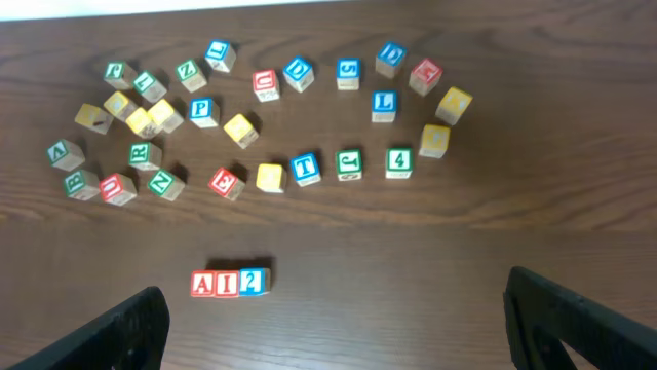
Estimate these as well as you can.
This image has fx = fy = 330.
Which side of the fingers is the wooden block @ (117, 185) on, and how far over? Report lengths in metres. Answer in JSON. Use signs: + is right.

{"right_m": -0.281}

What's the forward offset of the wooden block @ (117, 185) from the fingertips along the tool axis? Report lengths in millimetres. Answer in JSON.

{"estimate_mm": 329}

